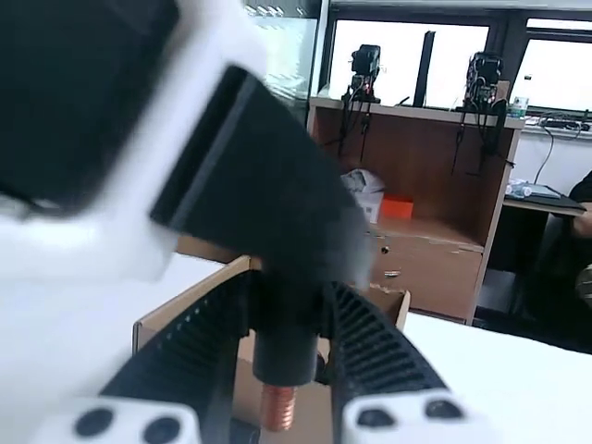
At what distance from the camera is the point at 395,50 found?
1.88 m

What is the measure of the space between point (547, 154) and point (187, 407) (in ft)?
6.33

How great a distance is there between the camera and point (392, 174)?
1.39 metres

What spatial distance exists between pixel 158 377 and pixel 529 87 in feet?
7.38

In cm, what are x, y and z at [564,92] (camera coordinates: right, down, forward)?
(118.9, -59.1, 190.8)

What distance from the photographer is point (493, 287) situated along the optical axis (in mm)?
1897

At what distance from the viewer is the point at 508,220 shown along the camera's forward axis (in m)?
1.72

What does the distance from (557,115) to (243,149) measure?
220.8cm

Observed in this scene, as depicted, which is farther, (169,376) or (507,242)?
(507,242)

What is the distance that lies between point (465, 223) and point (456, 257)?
0.27m

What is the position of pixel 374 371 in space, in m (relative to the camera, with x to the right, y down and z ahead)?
(0.015, 0.031, 0.088)

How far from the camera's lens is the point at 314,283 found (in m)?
0.12

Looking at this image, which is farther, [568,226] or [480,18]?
[480,18]

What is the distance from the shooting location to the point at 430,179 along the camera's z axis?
4.460ft

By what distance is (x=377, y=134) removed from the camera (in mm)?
1373

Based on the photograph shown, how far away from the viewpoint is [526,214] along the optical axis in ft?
5.54

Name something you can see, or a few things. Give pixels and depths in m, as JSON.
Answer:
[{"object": "sleeve", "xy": [282, 342], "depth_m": 0.127}]

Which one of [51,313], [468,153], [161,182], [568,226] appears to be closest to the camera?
[161,182]
